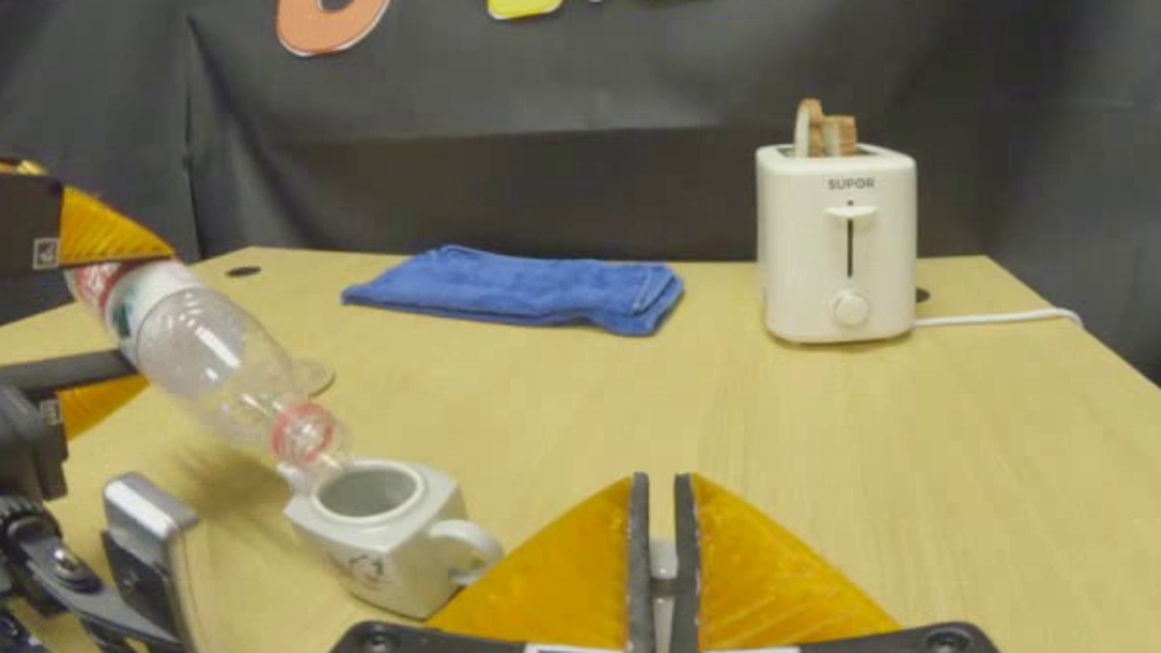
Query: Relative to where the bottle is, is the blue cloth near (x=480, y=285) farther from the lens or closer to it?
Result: Farther
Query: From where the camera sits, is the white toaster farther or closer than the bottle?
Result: Farther
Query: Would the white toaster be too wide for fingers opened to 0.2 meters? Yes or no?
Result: No
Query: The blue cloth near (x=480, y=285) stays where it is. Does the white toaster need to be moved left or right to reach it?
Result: Left
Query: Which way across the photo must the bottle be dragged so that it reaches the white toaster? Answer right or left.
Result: Right
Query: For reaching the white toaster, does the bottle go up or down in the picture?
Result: Up
